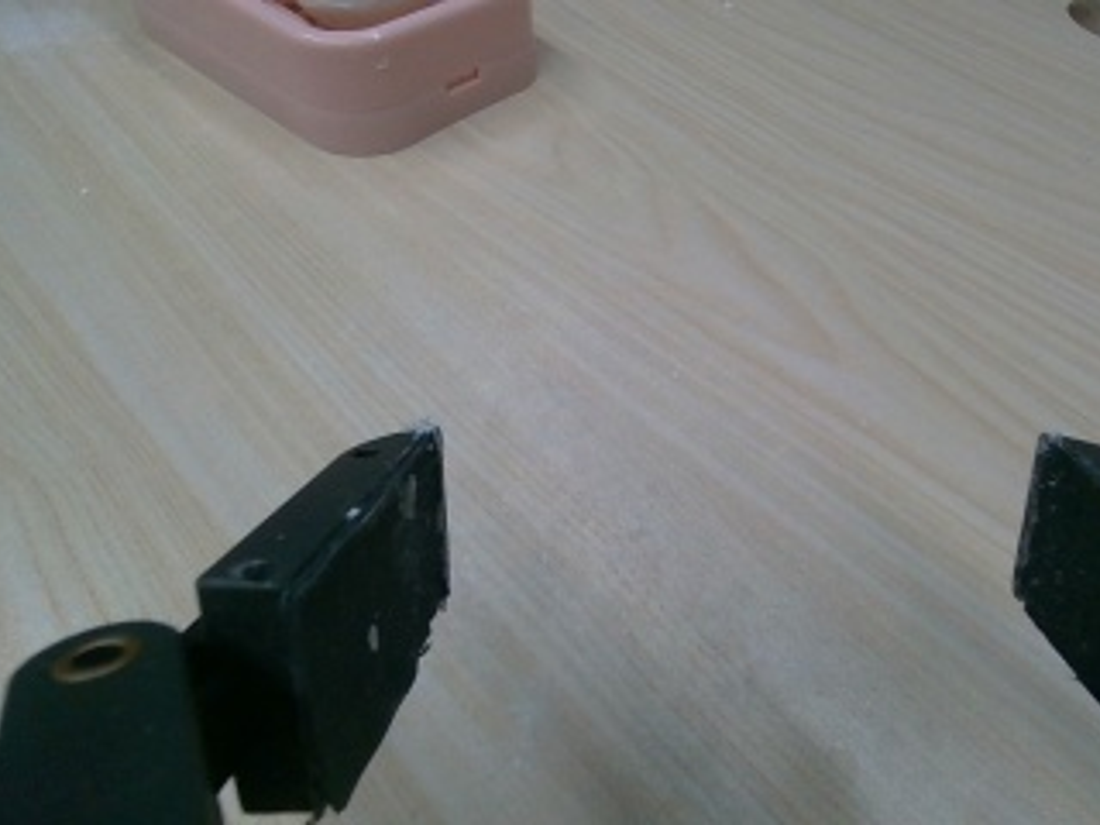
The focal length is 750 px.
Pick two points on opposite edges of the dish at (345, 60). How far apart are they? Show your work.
Physical span ≈ 10.0 cm
Edges: (211, 79), (534, 79)
Span in pixels = 534 - 211 = 323 px
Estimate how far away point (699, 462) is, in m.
0.167
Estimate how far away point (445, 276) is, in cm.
19.4
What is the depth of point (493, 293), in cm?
19.2
